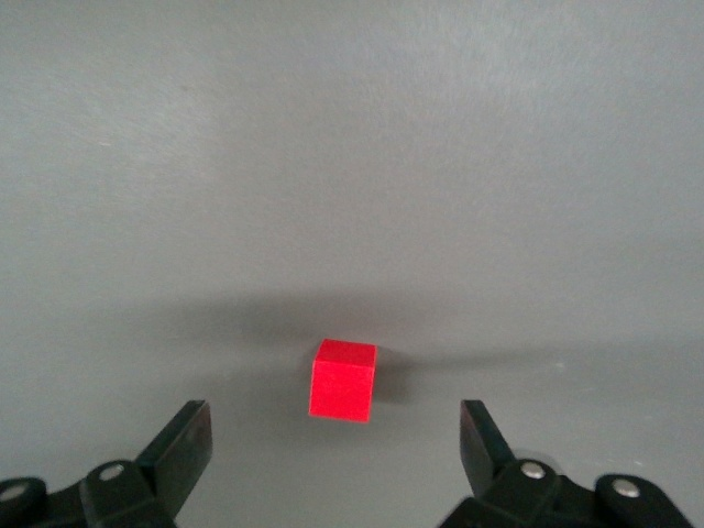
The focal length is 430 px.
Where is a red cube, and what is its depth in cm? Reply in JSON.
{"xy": [343, 365], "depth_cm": 22.8}
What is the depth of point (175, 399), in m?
0.287
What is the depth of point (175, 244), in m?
0.269
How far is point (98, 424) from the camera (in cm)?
29.4
